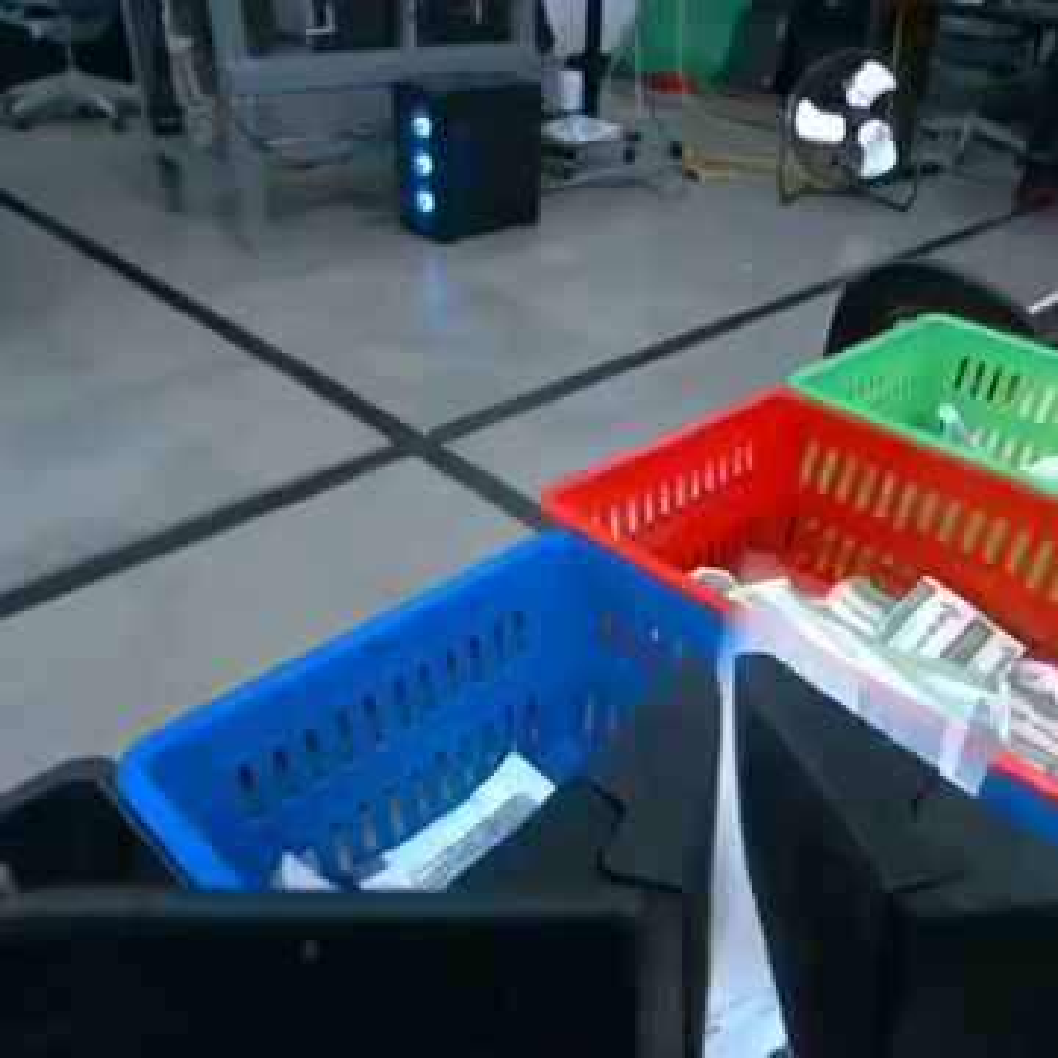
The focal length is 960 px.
Along whichever side is longest, how long is the blue bin near [351, 745]? No need to be exact. Don't use digits.
one hundred eleven millimetres

